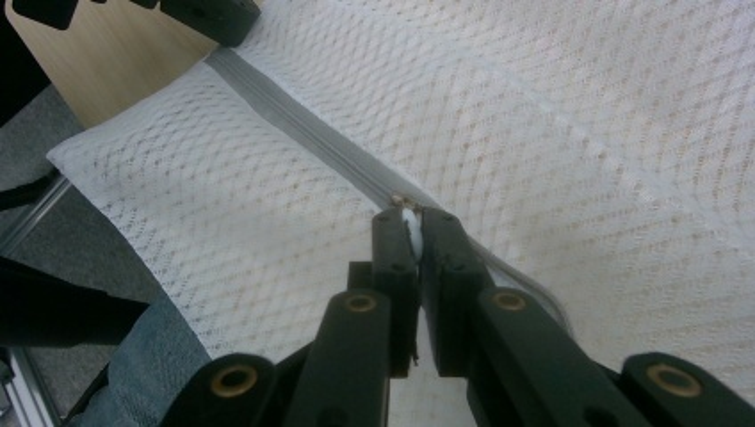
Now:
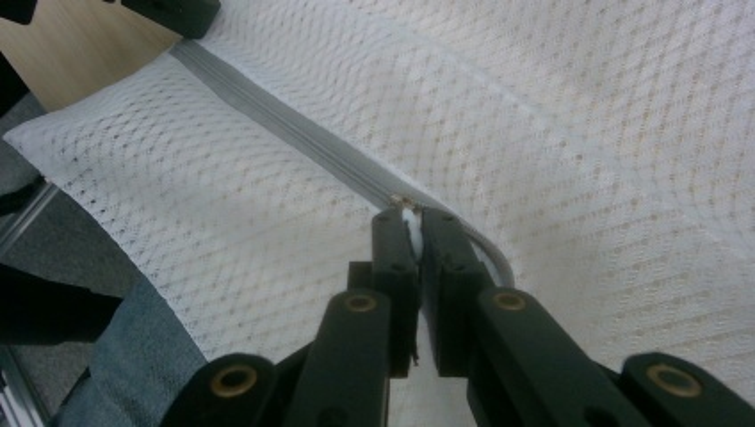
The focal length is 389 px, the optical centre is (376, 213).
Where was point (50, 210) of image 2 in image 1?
[64, 203]
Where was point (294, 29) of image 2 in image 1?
[335, 38]
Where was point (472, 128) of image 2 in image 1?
[523, 147]
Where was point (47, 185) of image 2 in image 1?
[61, 179]
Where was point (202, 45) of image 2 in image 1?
[238, 54]
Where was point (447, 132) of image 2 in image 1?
[496, 150]
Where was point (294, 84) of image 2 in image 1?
[335, 95]
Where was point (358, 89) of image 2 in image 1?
[402, 103]
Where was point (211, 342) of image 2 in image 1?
hidden
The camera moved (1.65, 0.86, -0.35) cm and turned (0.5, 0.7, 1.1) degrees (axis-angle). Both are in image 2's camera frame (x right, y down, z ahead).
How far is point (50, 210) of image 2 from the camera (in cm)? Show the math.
Match in image 1: (64, 203)
Lens distortion: small
Without the rotation = (64, 203) rotated by (-0.5, -0.7, -1.1) degrees = (56, 212)
Disparity in x = 56 - 50 = 6 px, too small to triangulate
Estimated depth: about 103.6 cm
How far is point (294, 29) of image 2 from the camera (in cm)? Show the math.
Match in image 1: (335, 38)
Lens distortion: small
Without the rotation = (335, 38) rotated by (-0.5, -0.7, -1.1) degrees = (327, 43)
Disparity in x = 327 - 294 = 33 px
Pixels from centre = 327 - 376 = -49 px
Depth = (focal length * move right - pixels from centre * move ahead) / disparity = (389 * 1.65 - (-49) * (-0.35)) / 33 = (641.85 - 17.15) / 33 = 624.7 / 33 = 18.9 cm
